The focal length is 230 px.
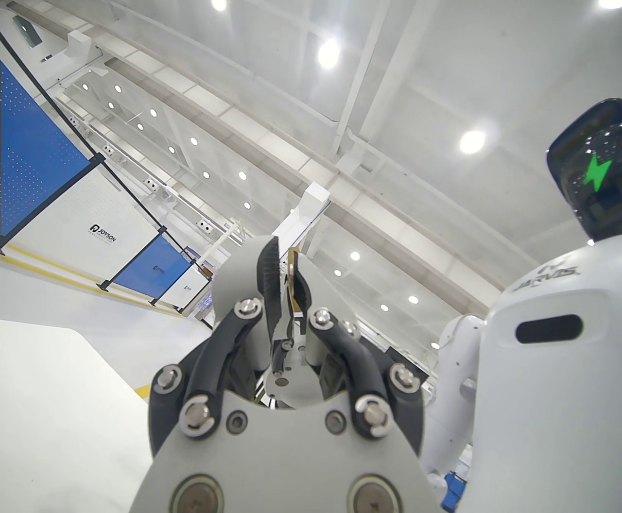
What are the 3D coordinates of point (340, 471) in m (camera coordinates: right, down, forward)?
(0.011, 0.051, 0.054)

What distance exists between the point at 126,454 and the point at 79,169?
7.565 ft

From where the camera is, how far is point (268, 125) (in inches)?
203.03

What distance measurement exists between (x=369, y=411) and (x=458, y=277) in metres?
5.348

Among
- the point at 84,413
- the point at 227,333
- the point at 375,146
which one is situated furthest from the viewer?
the point at 375,146

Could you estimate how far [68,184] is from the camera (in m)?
1.765

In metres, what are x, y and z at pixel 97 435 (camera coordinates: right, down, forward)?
(-0.310, 0.277, 0.335)

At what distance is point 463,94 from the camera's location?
274.3 centimetres

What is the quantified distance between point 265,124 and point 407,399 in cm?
600.4

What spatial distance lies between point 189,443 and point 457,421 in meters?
0.499

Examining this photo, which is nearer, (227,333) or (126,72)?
(227,333)

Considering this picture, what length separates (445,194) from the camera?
152.41 inches

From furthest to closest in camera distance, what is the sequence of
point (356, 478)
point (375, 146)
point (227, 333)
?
point (375, 146) → point (227, 333) → point (356, 478)

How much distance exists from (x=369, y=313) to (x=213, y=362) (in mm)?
7203

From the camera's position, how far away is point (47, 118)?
1.458m

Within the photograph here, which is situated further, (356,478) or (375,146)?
(375,146)

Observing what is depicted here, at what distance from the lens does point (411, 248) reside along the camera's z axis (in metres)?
4.508

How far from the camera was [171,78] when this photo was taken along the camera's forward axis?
17.298ft

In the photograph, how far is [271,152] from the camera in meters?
4.989

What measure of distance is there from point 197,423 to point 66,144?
2469mm

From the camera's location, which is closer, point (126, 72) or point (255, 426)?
point (255, 426)

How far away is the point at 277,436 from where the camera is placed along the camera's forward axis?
0.061 m

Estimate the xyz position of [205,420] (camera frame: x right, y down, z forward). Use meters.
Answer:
(-0.025, 0.045, 0.062)
